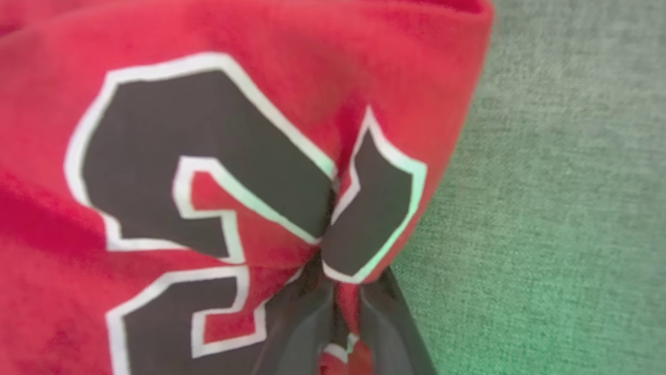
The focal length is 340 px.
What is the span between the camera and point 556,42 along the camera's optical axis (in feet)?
0.236

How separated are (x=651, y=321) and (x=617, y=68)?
0.186 feet

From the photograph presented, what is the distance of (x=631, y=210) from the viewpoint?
2.74 inches

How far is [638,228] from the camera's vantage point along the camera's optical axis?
0.069m

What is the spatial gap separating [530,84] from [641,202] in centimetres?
3.5

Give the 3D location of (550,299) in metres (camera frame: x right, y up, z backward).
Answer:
(0.051, -0.026, -0.075)

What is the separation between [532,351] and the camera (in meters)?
0.078

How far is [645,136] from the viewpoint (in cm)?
6.8

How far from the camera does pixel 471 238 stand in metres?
0.078

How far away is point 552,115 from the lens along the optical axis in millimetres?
73

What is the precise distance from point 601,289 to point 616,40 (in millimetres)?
54

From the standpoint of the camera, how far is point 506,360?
0.080 metres

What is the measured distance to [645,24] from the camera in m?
0.067

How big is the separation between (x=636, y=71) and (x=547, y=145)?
22 millimetres

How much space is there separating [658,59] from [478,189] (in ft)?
0.145

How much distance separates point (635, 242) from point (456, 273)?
0.127 feet

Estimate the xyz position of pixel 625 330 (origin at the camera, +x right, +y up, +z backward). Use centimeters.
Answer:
(6.7, -3.3, -7.1)

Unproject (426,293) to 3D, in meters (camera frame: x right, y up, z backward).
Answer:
(0.024, -0.027, -0.084)
